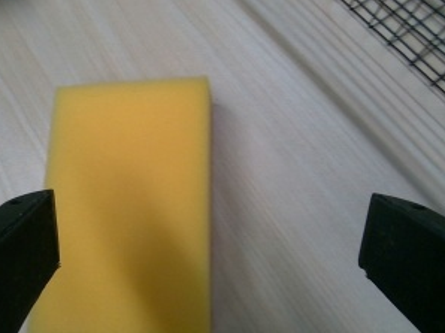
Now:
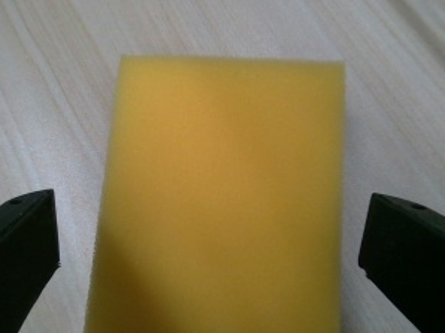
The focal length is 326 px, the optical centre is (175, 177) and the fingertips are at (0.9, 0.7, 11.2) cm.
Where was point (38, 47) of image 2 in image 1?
[8, 88]
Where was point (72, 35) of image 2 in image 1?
[33, 76]
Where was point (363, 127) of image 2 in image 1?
[247, 122]
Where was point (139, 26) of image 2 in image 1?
[82, 65]
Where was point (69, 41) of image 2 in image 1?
[31, 81]
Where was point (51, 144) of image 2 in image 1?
[19, 158]
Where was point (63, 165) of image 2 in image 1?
[28, 173]
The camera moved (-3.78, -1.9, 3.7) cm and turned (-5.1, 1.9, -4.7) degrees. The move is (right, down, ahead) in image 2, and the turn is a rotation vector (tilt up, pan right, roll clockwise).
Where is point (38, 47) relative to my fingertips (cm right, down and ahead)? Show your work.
Match in image 1: (8, 88)
Lens distortion: small
With the camera's turn undone = (8, 88) rotated by (5.1, -1.9, 4.7) degrees = (-2, 39)
Parallax in x = -2 - 38 = -40 px
Pixels from centre = -2 - 175 = -177 px
Depth = (focal length * move right - pixels from centre * move ahead) / parallax = (326 * (-3.78) - (-177) * 3.7) / (-40) = (-1232.28 - (-654.9)) / (-40) = -577.38 / (-40) = 14.4 cm
Right of the camera = (x - centre x) * depth / focal length = (38 - 175) * 14.4 / 326 = -6.1 cm
Down from the camera = (y - centre y) * depth / focal length = (47 - 177) * 14.4 / 326 = -5.7 cm
From the fingertips = (right, down, depth) - fingertips = (-6.1, -5.7, 14.4) - (0.9, 0.7, 11.2) = (-7.0, -6.4, 3.2) cm
Between the fingers? no
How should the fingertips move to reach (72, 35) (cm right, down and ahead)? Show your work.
Match in image 1: (33, 76)
Lens distortion: small
With the camera's turn undone = (33, 76) rotated by (5.1, -1.9, 4.7) degrees = (25, 29)
Parallax in x = 25 - 72 = -47 px
Pixels from centre = 25 - 175 = -150 px
Depth = (focal length * move right - pixels from centre * move ahead) / parallax = (326 * (-3.78) - (-150) * 3.7) / (-47) = (-1232.28 - (-555)) / (-47) = -677.28 / (-47) = 14.4 cm
Right of the camera = (x - centre x) * depth / focal length = (72 - 175) * 14.4 / 326 = -4.5 cm
Down from the camera = (y - centre y) * depth / focal length = (35 - 177) * 14.4 / 326 = -6.3 cm
From the fingertips = (right, down, depth) - fingertips = (-4.5, -6.3, 14.4) - (0.9, 0.7, 11.2) = (-5.4, -7.0, 3.2) cm
Between the fingers? no
